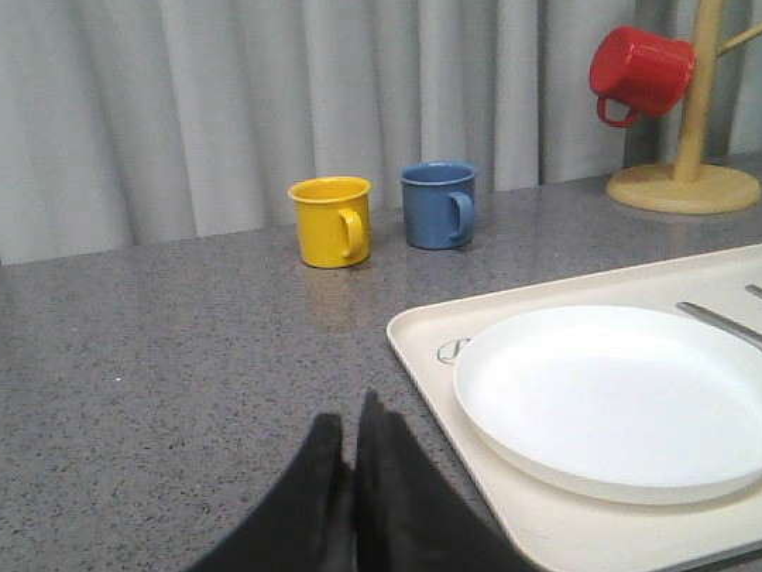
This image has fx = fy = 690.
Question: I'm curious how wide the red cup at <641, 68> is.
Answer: 90 mm

